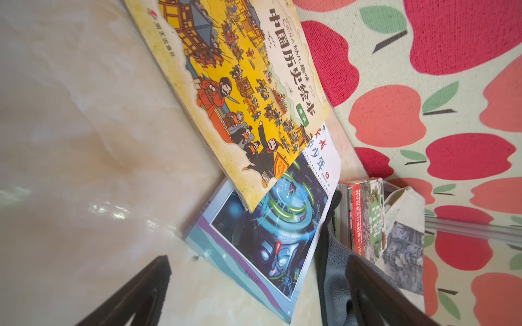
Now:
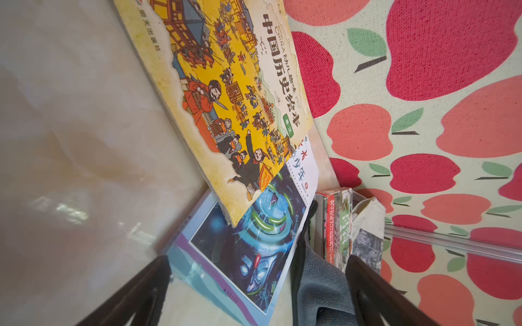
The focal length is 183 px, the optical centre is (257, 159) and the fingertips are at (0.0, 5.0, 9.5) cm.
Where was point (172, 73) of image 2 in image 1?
[186, 74]
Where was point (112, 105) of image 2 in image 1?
[138, 107]
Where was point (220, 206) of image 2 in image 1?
[236, 193]
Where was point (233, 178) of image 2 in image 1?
[247, 166]
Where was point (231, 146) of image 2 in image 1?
[244, 137]
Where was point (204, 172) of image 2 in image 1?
[219, 161]
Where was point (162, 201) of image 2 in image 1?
[185, 187]
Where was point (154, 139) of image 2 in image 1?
[174, 134]
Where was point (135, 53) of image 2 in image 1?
[154, 60]
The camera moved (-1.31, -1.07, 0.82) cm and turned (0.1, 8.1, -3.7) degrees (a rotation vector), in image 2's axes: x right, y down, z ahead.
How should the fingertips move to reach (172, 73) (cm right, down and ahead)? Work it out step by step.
Same point in image 1: (186, 74)
Lens distortion: small, but non-square pixels can throw off triangulation
Estimated depth: about 13.3 cm
Right of the camera: about -6.2 cm
Down from the camera: about -5.9 cm
From the fingertips = (right, down, depth) - fingertips = (-6.2, -5.9, 13.3) - (0.0, 5.0, 9.5) = (-6.2, -10.9, 3.8) cm
Between the fingers? no
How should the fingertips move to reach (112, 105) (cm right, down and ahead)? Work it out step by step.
Same point in image 1: (138, 107)
Lens distortion: small
With the camera's turn undone = (138, 107) rotated by (-0.1, -8.1, 3.7) degrees = (101, 92)
Parallax in y = 92 - 105 = -13 px
Pixels from centre = 92 - 159 = -67 px
Depth = (focal length * move down - pixels from centre * move ahead) / parallax = (183 * (-1.07) - (-67) * 0.82) / (-13) = (-195.81 - (-54.94)) / (-13) = -140.87 / (-13) = 10.8 cm
Right of the camera: about -8.6 cm
Down from the camera: about -3.0 cm
From the fingertips = (right, down, depth) - fingertips = (-8.6, -3.0, 10.8) - (0.0, 5.0, 9.5) = (-8.6, -8.0, 1.3) cm
Between the fingers? no
